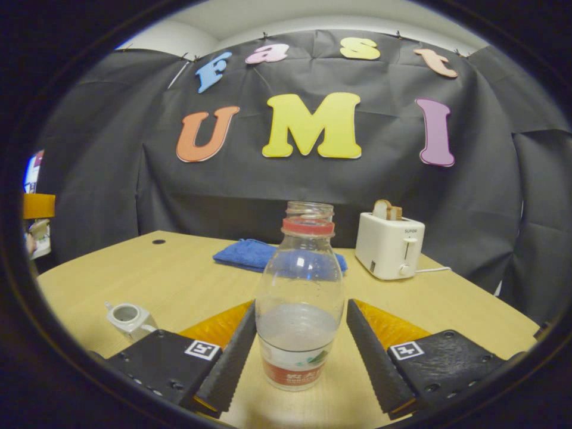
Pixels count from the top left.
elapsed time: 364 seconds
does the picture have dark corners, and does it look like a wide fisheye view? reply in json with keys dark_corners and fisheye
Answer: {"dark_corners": true, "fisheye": true}
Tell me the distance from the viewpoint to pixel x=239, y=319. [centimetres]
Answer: 11.1 cm
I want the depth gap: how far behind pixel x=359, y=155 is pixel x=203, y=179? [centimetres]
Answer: 19.0 cm
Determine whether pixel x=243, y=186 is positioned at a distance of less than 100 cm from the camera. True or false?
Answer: true
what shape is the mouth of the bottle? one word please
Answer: round
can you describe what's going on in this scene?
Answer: a gripper is reaching toward a clear plastic bottle on a light wooden table, with a white cup, a blue cloth and a white toaster holding bread around it. behind the table is a black backdrop with colorful letters stuck on it.
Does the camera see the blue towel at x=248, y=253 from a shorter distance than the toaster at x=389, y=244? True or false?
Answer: false
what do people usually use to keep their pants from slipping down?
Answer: a belt
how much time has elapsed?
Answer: the elapsed time is 364 seconds.
